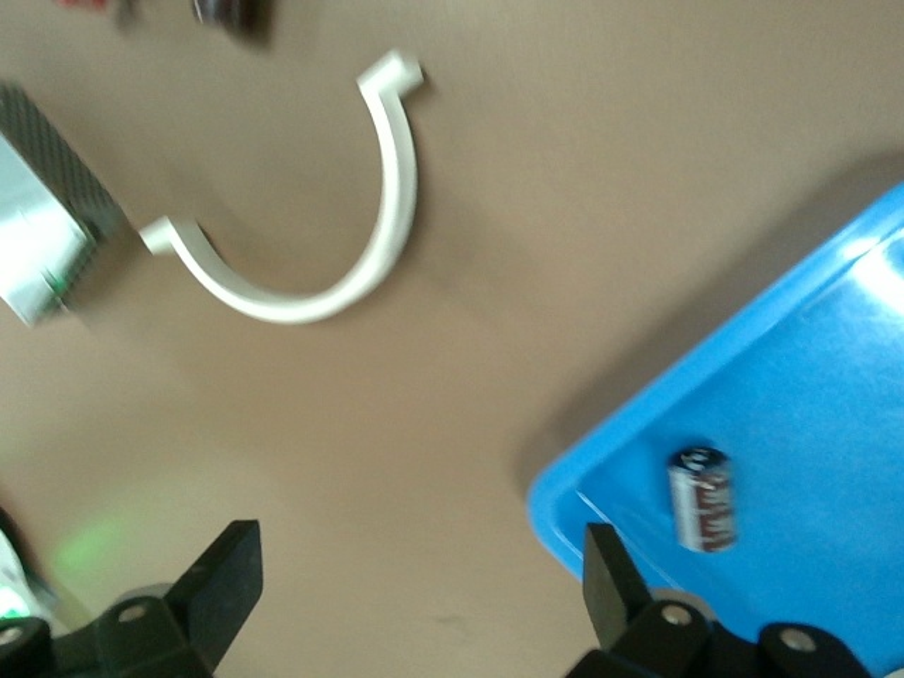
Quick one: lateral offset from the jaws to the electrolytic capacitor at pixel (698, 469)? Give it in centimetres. It's 13.2 centimetres right.
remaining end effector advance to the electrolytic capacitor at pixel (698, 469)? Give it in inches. The electrolytic capacitor at pixel (698, 469) is 4.3 inches ahead.
